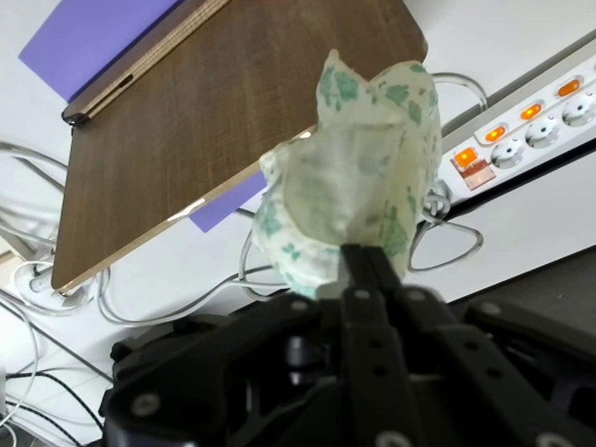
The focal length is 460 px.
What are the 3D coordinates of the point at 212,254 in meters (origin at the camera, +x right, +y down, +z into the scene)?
(-0.137, 0.050, 0.718)

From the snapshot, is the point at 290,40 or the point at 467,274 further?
the point at 467,274

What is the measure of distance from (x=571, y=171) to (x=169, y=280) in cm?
61.4

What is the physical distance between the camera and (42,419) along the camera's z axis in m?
1.028

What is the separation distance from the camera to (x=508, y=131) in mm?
536

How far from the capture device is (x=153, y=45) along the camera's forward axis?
0.493 metres

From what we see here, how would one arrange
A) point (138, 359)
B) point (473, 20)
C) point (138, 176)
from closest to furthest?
point (138, 176)
point (473, 20)
point (138, 359)

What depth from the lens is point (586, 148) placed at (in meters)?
0.595

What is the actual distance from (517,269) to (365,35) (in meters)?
0.529

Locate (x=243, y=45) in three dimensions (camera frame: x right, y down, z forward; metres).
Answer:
(-0.051, -0.163, 0.416)

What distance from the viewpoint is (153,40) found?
0.499 m

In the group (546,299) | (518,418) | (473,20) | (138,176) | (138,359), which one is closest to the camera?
(518,418)

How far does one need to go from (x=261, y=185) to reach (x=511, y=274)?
41.7 cm

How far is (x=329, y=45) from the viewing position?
0.345m

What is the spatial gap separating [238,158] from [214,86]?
0.103 meters

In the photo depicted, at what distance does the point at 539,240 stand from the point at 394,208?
599 mm

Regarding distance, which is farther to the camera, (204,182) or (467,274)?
(467,274)

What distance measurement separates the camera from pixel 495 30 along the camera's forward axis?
0.514 m

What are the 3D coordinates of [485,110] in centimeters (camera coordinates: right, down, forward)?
(22.3, -13.4, 55.1)

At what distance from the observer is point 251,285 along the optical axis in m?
0.744

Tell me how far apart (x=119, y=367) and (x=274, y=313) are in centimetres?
81.6

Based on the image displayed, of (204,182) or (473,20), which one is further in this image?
(473,20)

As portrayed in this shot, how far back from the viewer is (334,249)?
0.556ft
